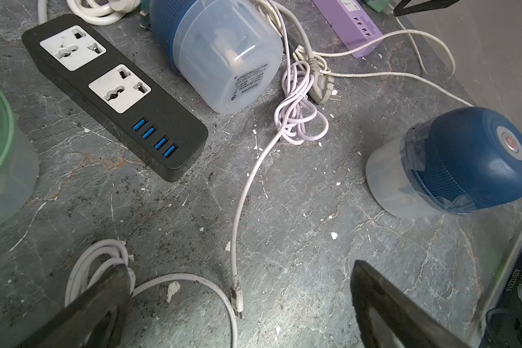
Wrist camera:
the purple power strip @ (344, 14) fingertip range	40.1 cm
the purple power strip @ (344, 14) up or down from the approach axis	up
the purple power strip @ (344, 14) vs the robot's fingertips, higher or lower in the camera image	higher
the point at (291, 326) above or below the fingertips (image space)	below
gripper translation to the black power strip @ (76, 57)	13.1 cm left, 7.1 cm up, 12.9 cm forward
